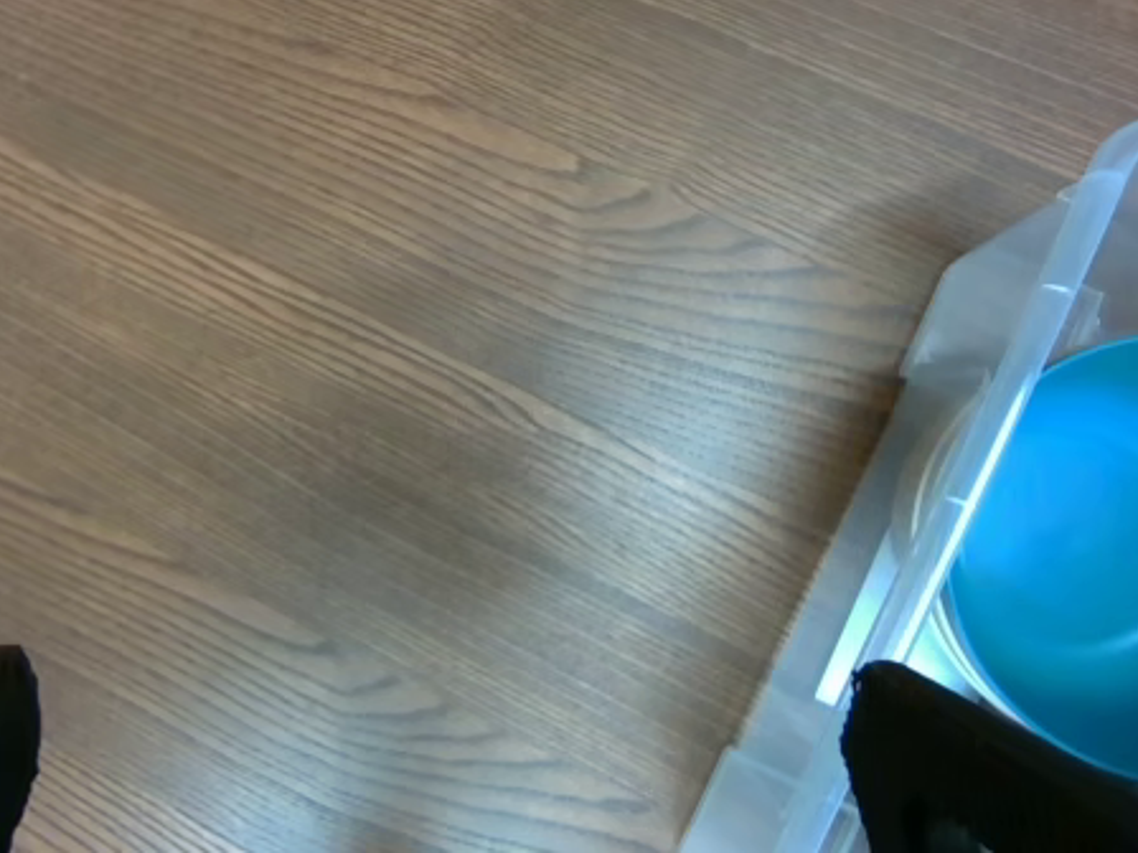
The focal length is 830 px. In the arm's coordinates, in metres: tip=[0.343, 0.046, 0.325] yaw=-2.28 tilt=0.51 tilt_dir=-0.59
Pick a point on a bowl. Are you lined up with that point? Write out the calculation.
Bowl: at (1103, 575)
Going straight down, the gripper lands at: (490, 494)
Gap right in the picture ≈ 0.279 m
Gap up in the picture ≈ -0.030 m
Picture right, in the arm's axes = (cos(yaw), sin(yaw)) = (cos(-2.28), sin(-2.28)) = (-0.651, -0.759)
Picture up, in the arm's axes = (-sin(yaw), cos(yaw)) = (0.759, -0.651)
Move = gap right · picture right + gap up · picture up = 0.279 · (-0.651, -0.759) + (-0.030) · (0.759, -0.651) = (-0.204, -0.192) m
New position = tip + move = (0.343, 0.046) + (-0.204, -0.192) = (0.139, -0.146) m
Distance to move = √((-0.204)² + (-0.192)²) = 0.280 m
Lined up (within 0.02 m)? 0.280 ≥ 0.02, so no
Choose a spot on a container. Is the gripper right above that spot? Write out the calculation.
Container: at (1126, 265)
Going straight down, the gripper lands at: (490, 494)
Gap right in the picture ≈ 0.286 m
Gap up in the picture ≈ 0.111 m
Picture right, in the arm's axes = (cos(yaw), sin(yaw)) = (cos(-2.28), sin(-2.28)) = (-0.651, -0.759)
Picture up, in the arm's axes = (-sin(yaw), cos(yaw)) = (0.759, -0.651)
Move = gap right · picture right + gap up · picture up = 0.286 · (-0.651, -0.759) + 0.111 · (0.759, -0.651) = (-0.102, -0.289) m
New position = tip + move = (0.343, 0.046) + (-0.102, -0.289) = (0.241, -0.243) m
Distance to move = √((-0.102)² + (-0.289)²) = 0.306 m
Lined up (within 0.02 m)? 0.306 ≥ 0.02, so no
